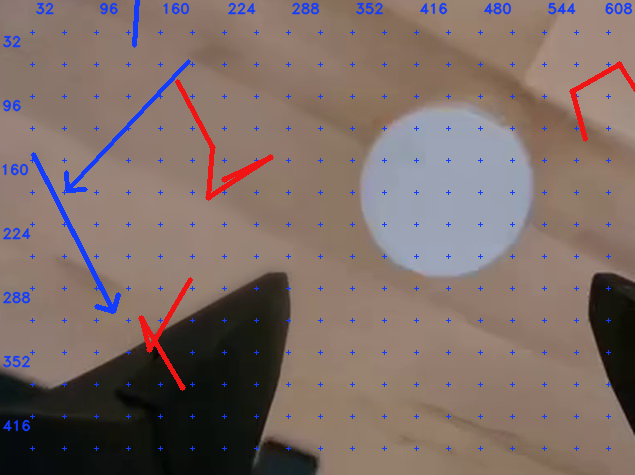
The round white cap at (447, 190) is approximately 4.4 cm in width.
